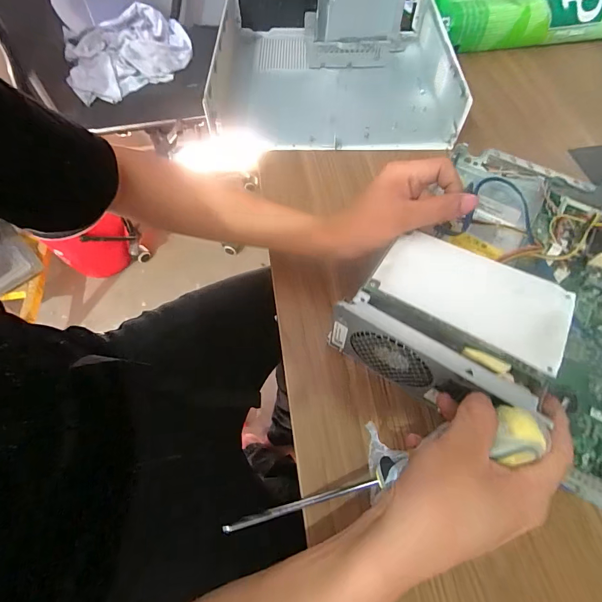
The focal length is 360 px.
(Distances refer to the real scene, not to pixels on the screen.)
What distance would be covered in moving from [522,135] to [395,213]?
1.168ft

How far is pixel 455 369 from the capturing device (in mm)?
254

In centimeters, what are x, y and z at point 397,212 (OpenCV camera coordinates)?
(8.2, -7.5, 30.4)

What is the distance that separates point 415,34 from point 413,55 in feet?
0.163

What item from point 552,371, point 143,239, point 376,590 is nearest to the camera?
point 376,590

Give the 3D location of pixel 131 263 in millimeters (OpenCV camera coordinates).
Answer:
(-573, -128, 1218)

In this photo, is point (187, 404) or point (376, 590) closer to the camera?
point (376, 590)

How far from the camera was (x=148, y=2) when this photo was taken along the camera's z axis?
1.024 meters

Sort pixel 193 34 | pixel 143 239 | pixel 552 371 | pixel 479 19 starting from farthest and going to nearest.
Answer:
pixel 143 239, pixel 193 34, pixel 479 19, pixel 552 371

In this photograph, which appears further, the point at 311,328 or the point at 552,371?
the point at 311,328

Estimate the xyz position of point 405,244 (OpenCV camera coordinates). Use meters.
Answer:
(0.089, -0.048, 0.309)

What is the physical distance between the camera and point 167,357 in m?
0.438

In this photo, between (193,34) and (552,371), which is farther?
(193,34)

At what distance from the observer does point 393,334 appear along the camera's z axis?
0.270 metres

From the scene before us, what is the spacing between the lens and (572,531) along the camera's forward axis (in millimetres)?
278

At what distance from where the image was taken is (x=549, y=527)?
28.0 cm

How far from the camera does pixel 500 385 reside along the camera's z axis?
0.245m

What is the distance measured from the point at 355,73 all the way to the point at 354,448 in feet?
1.884

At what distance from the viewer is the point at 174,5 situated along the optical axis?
3.427ft

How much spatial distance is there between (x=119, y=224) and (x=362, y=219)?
976 mm

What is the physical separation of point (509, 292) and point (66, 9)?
4.439ft

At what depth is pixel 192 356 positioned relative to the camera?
45.1 cm

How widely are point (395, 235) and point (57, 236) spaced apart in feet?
3.295
